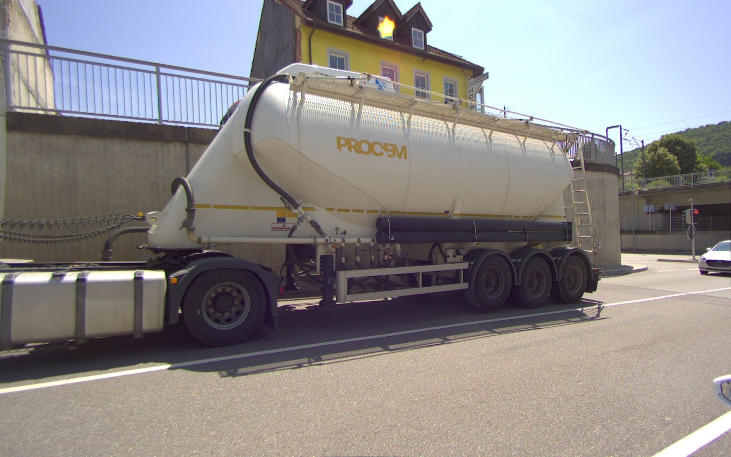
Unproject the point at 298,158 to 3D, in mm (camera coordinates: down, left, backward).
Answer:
(-1044, 1052, -5623)

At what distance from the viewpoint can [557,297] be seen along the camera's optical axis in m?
8.78

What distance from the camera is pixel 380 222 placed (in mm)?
6355

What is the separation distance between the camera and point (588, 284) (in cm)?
889

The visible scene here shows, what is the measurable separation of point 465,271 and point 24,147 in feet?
24.8

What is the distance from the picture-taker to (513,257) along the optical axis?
296 inches

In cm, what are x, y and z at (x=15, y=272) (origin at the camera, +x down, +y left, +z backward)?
(40, 363, -386)

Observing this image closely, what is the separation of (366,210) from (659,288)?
9.54 meters

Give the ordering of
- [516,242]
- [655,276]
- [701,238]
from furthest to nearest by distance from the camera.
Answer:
[701,238] → [655,276] → [516,242]

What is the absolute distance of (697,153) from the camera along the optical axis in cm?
7504

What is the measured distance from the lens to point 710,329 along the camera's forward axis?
613 centimetres

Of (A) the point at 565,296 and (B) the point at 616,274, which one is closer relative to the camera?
(A) the point at 565,296

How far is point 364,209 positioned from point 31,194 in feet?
16.5

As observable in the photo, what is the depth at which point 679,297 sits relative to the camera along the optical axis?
9.08 m

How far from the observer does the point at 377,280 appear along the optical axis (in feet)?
22.9

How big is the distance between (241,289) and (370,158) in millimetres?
2645

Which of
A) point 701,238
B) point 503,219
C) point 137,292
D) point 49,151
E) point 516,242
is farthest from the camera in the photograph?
point 701,238

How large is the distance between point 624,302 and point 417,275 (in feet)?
15.0

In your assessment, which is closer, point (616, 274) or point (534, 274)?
point (534, 274)

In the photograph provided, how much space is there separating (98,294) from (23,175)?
3.01 m

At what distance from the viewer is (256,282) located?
5087 millimetres

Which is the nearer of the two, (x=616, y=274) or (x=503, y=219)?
(x=503, y=219)

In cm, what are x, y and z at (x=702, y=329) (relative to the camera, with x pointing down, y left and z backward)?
(153, -540, -605)
